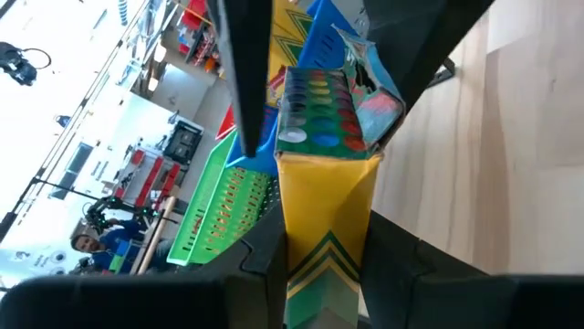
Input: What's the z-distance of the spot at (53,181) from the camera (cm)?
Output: about 405.9 centimeters
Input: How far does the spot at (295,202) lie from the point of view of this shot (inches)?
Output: about 3.1 inches
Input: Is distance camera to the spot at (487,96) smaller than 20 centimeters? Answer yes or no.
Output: no
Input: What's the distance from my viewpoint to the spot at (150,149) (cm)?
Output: about 456.6 centimeters
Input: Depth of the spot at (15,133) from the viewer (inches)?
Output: about 149.8 inches
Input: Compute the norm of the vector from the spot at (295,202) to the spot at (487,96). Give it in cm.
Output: about 31.2 centimeters
